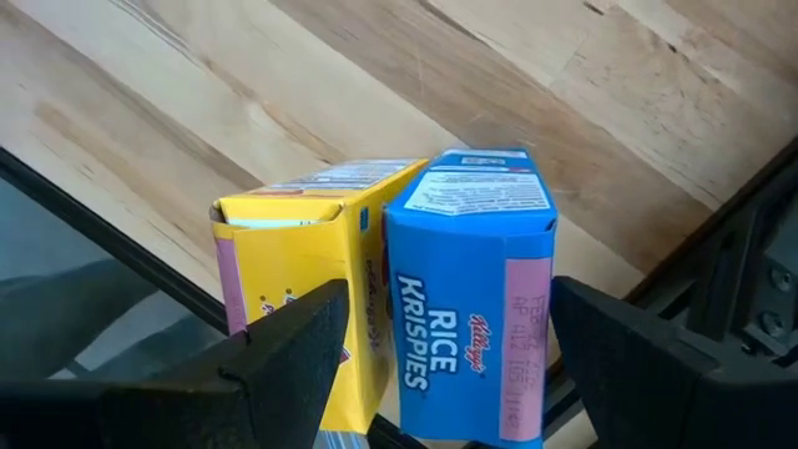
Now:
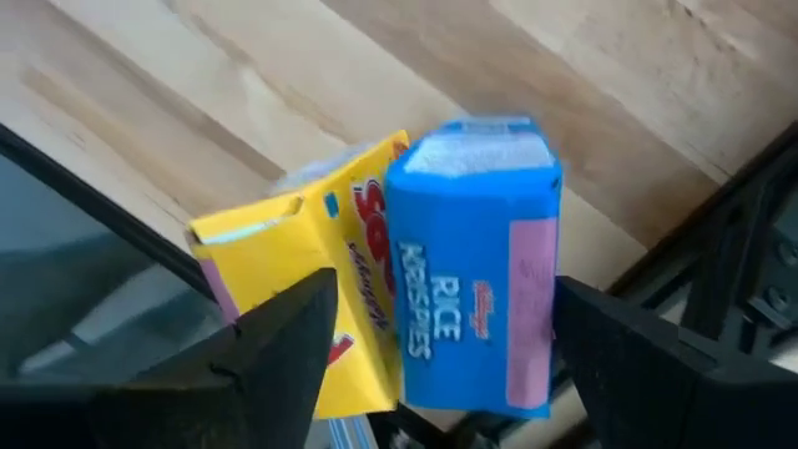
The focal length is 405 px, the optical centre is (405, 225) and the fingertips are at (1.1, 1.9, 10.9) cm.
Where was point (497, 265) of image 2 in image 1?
[492, 300]
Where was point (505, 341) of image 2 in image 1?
[499, 374]
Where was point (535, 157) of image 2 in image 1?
[531, 197]
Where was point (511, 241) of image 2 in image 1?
[507, 277]
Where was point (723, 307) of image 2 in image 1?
[720, 332]
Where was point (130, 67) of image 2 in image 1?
[138, 101]
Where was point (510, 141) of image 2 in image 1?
[507, 179]
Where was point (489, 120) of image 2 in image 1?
[486, 153]
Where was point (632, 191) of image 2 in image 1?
[627, 217]
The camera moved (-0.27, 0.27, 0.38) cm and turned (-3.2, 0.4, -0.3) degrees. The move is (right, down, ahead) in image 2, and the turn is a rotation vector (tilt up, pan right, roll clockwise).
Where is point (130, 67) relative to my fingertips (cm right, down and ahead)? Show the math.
In image 1: (138, 101)
Lens distortion: small
Without the rotation = (138, 101) rotated by (3.2, -0.4, 0.3) degrees = (129, 74)
Disparity in y = 74 - 67 = 7 px, too small to triangulate
Depth by eye ≈ 23.4 cm
Right of the camera ≈ -16.1 cm
Down from the camera ≈ -9.2 cm
Offset = (right, down, depth) - fingertips = (-16.1, -9.2, 23.4) - (1.1, 1.9, 10.9) = (-17.2, -11.1, 12.5) cm
Between the fingers? no
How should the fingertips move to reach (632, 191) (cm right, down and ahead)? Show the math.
In image 1: (627, 217)
Lens distortion: small
Without the rotation = (627, 217) rotated by (3.2, -0.4, 0.3) degrees = (624, 196)
Disparity in x = 624 - 632 = -8 px, too small to triangulate
Depth by eye ≈ 20.6 cm
Right of the camera ≈ 11.7 cm
Down from the camera ≈ -1.7 cm
Offset = (right, down, depth) - fingertips = (11.7, -1.7, 20.6) - (1.1, 1.9, 10.9) = (10.6, -3.6, 9.7) cm
Between the fingers? no
